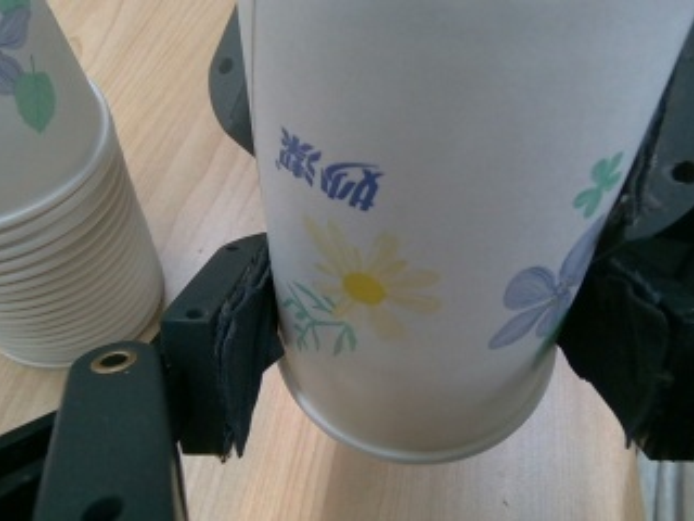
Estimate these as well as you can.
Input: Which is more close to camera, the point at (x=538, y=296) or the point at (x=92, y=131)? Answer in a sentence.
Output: Weighing the point at (x=538, y=296) against the point at (x=92, y=131) for camera distance, the nearer is the point at (x=538, y=296).
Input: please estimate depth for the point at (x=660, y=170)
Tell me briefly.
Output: The point at (x=660, y=170) appears at a camera distance of 6.2cm.
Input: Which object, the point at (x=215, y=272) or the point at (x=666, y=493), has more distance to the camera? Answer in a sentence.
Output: Between the point at (x=215, y=272) and the point at (x=666, y=493), the more distant from the lens is the point at (x=666, y=493).
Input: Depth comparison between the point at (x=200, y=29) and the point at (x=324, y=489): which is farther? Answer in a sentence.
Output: When the point at (x=200, y=29) and the point at (x=324, y=489) are compared by camera distance, the farther is the point at (x=200, y=29).
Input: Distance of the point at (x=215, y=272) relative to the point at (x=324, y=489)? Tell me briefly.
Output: The point at (x=324, y=489) and the point at (x=215, y=272) are 13.5cm apart.
